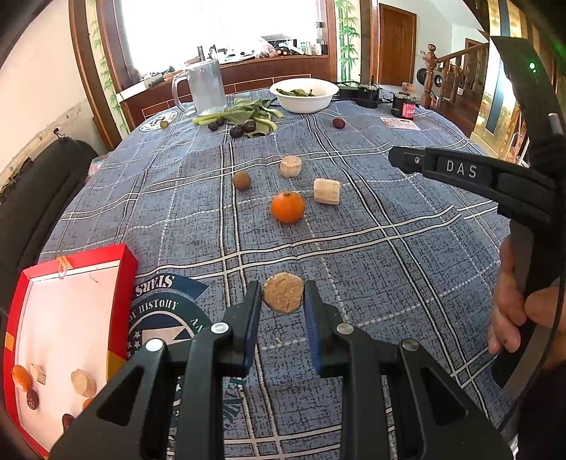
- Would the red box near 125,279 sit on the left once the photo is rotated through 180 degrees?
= no
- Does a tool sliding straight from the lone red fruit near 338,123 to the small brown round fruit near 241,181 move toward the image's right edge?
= no
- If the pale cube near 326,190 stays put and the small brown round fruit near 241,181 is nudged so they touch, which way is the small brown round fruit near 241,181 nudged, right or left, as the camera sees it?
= right
